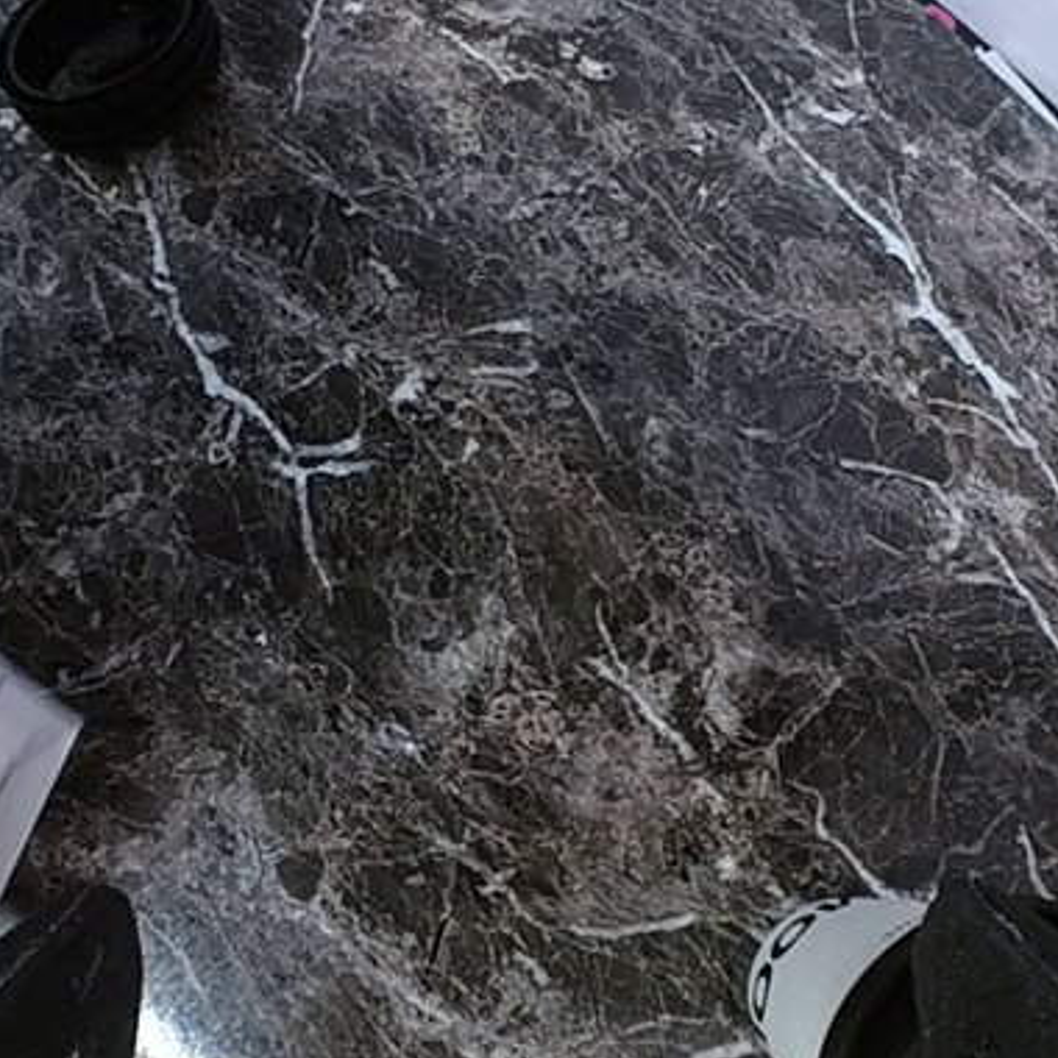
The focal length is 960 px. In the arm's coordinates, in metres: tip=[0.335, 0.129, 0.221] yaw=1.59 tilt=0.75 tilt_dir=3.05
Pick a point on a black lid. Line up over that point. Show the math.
Black lid: at (109, 54)
Where the gripper would land: (464, 821)
Offset right in the picture: about -0.149 m
Offset up in the picture: about 0.280 m
Picture right, in the arm's axes = (cos(yaw), sin(yaw)) = (cos(1.59), sin(1.59)) = (-0.019, 1.000)
Picture up, in the arm's axes = (-sin(yaw), cos(yaw)) = (-1.000, -0.019)
Move = offset right * picture right + offset up * picture up = -0.149 * (-0.019, 1.000) + 0.280 * (-1.000, -0.019) = (-0.277, -0.154) m
New position = tip + move = (0.335, 0.129) + (-0.277, -0.154) = (0.058, -0.025) m
Distance to move = sqrt((-0.277)^2 + (-0.154)^2) = 0.317 m
Lined up before moving (within 0.02 m)? 0.317 >= 0.02, so no
